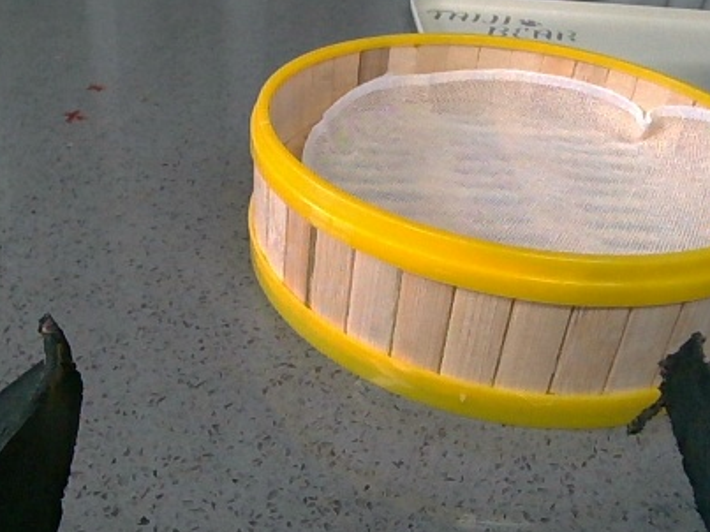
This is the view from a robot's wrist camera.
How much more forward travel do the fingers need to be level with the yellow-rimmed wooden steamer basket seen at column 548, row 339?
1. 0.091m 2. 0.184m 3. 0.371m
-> 1.
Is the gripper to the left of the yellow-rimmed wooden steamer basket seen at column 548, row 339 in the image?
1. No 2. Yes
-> 2.
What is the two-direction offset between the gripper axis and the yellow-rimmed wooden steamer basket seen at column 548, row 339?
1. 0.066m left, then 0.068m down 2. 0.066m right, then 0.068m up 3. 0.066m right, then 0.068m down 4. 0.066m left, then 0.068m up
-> 3.
